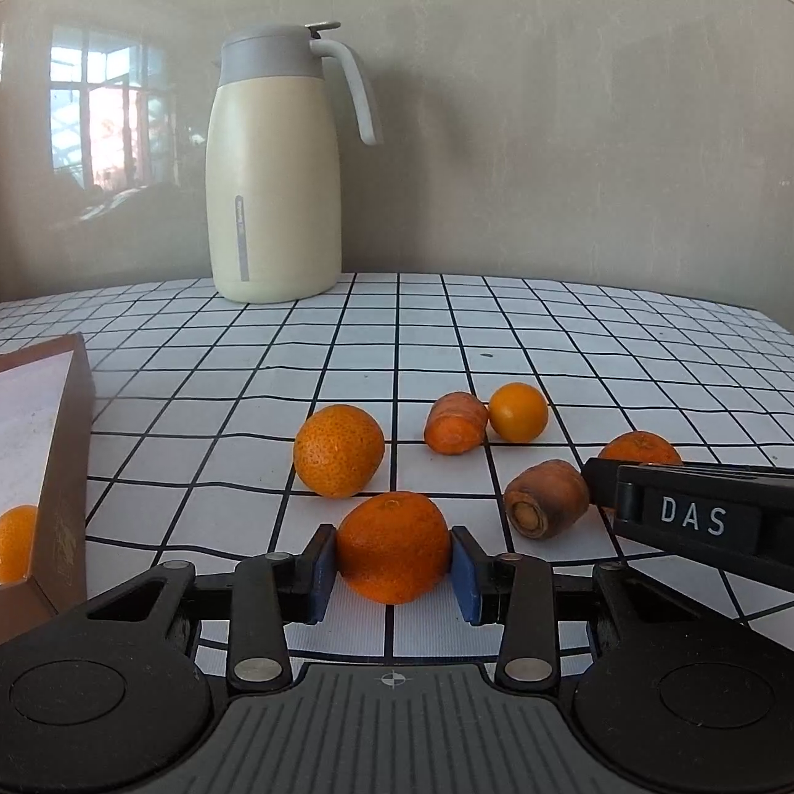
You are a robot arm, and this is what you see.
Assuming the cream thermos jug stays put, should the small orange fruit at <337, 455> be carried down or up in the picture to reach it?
Up

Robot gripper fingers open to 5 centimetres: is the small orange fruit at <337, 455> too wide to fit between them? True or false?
False

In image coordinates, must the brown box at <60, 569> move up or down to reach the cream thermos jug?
Up

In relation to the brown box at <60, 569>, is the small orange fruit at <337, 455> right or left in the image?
Right

